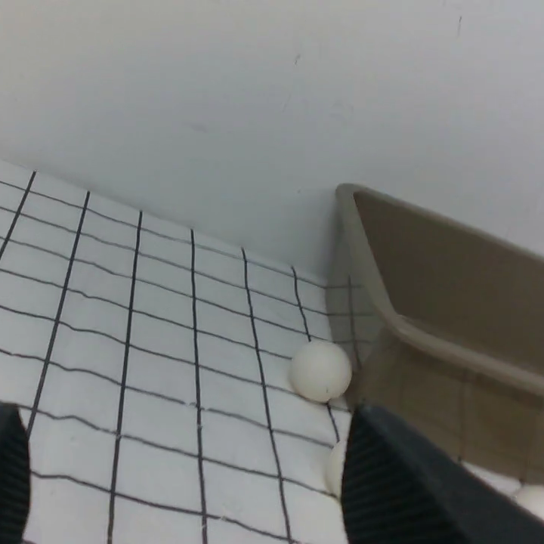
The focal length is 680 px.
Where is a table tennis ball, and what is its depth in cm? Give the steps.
Location: (321, 372)
Endpoints: (291, 365), (351, 377)
Apparent span = sqrt((351 - 291)**2 + (377 - 365)**2) = 61 px
Physical span ~ 3.9 cm
Distance from the camera = focal length * physical span / apparent span = 680 * 3.9 / 61 = 43.5 cm
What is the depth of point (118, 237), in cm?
55.0
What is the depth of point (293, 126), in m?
0.57
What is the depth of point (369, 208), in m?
0.58
